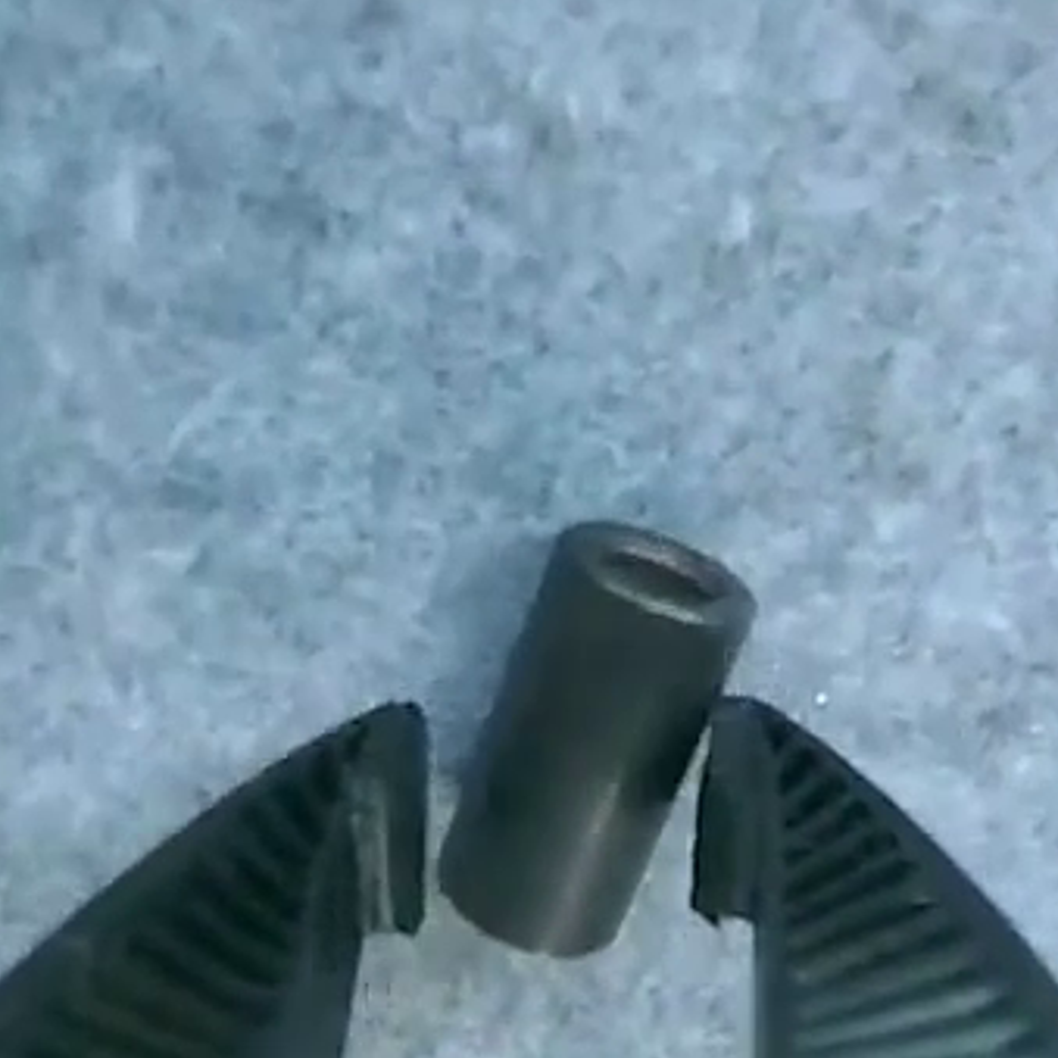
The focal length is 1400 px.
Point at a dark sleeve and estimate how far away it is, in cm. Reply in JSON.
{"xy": [594, 734], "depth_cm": 11.4}
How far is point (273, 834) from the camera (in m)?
0.104
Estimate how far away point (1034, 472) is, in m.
0.129
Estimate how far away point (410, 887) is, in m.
0.118
